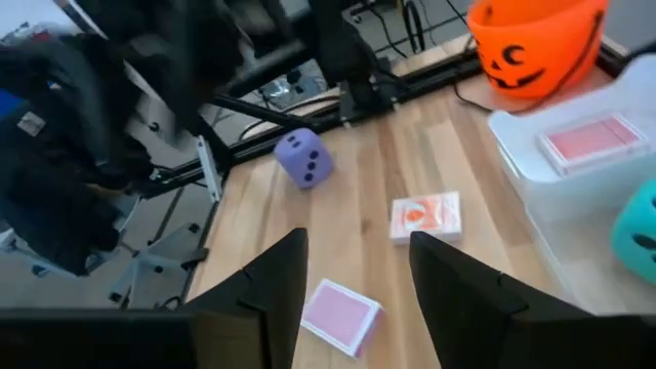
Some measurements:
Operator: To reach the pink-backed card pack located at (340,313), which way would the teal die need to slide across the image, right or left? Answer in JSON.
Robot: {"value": "left"}
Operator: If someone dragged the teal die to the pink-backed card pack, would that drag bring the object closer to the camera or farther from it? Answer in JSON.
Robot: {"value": "farther"}
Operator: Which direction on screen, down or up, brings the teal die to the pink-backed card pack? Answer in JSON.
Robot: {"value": "down"}
